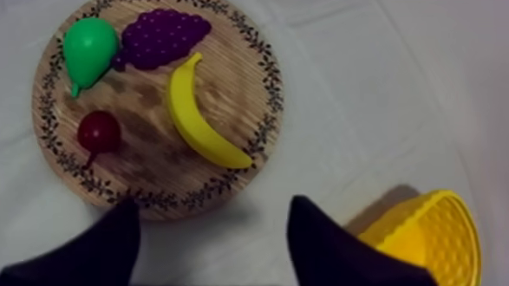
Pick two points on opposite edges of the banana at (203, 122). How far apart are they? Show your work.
Real span ≈ 12.2 cm
Edges: (177, 68), (225, 166)
Span in the image = sqrt((225 - 177)^2 + (166 - 68)^2) = 109 px
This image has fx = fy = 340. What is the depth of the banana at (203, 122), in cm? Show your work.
Distance = focal length * real span / span in the image = 340 * 12.2 / 109 = 38.1 cm
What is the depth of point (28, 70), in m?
0.357
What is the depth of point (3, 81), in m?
0.348
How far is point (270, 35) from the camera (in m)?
0.432
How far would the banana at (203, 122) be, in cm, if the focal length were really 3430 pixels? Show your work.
Distance = focal length * real span / span in the image = 3430 * 12.2 / 109 = 383.9 cm
